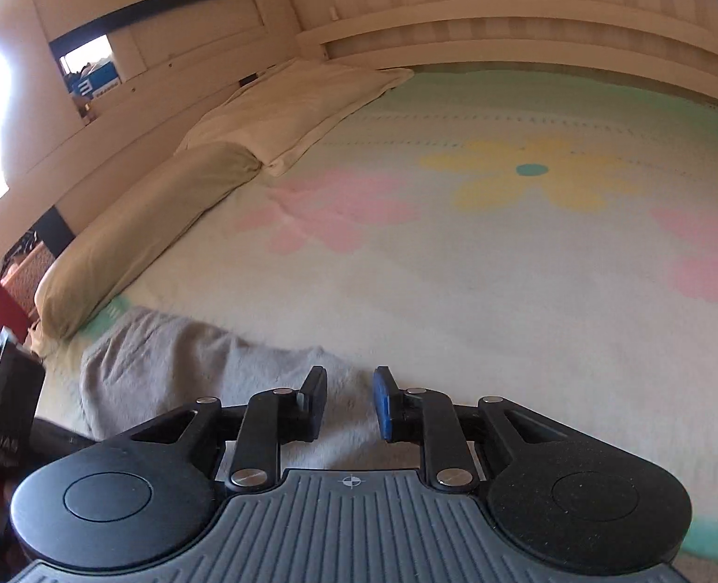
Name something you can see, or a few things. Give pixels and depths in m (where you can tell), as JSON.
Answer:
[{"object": "pastel flower-print cover", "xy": [494, 283], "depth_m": 0.342}, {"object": "grey cloth", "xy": [177, 362]}]

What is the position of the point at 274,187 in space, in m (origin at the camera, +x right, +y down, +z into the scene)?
(-0.170, -0.210, 0.672)

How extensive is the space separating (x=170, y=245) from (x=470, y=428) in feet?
2.35

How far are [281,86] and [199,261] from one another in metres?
0.77

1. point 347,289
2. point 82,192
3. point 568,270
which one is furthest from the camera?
point 82,192

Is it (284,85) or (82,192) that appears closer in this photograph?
(82,192)

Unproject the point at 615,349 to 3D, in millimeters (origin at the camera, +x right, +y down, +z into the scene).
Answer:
(226, 49, 245)

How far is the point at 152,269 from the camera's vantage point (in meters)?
0.60

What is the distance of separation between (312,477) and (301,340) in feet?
1.02

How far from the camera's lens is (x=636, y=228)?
0.33 m

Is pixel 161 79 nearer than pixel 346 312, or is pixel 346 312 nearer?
pixel 346 312

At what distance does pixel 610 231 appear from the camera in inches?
13.30

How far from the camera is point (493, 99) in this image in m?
0.72

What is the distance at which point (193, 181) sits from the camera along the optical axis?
67.6 centimetres

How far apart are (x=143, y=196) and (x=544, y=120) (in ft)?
2.74

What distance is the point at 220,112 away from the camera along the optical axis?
0.92m

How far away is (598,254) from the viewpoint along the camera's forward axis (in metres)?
0.32

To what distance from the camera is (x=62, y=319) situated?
0.47 meters
